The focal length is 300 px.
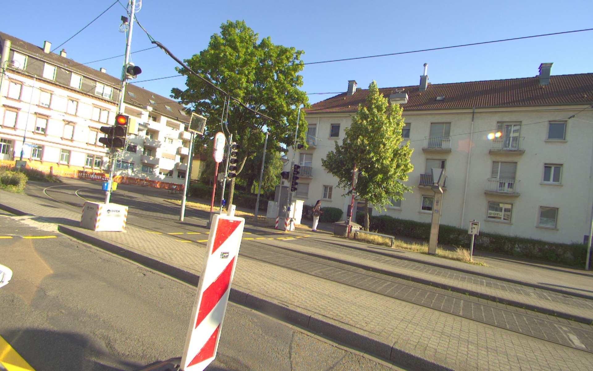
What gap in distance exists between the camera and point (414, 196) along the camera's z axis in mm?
25134

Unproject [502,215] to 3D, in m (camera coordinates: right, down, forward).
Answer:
(17.31, 1.80, 25.76)

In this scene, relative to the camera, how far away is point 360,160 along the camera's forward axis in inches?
569

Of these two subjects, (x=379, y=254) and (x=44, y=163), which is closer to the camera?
(x=379, y=254)

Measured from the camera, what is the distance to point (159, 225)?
36.2ft

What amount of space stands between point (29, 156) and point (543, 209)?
5364cm

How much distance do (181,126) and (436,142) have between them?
148 feet

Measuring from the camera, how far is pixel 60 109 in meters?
40.4

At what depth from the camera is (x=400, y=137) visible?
15.5 metres

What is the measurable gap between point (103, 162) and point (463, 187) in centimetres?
4706

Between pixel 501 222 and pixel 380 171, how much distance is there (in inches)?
521

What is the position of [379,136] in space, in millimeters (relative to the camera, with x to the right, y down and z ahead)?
(3865, -2619, 14499)

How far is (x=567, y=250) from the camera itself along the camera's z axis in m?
17.0

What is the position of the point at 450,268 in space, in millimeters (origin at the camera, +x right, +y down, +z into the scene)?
(5332, 2502, 10653)

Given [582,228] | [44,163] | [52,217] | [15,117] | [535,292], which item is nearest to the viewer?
[52,217]

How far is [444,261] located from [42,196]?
60.2 ft

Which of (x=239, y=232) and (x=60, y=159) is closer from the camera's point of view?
(x=239, y=232)

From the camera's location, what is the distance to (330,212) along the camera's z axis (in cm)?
2528

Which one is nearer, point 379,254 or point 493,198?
point 379,254

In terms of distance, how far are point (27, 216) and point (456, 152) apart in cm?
2544

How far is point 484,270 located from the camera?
10882mm

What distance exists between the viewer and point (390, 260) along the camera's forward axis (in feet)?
36.5

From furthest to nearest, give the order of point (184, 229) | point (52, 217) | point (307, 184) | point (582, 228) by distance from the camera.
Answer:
point (307, 184) → point (582, 228) → point (184, 229) → point (52, 217)
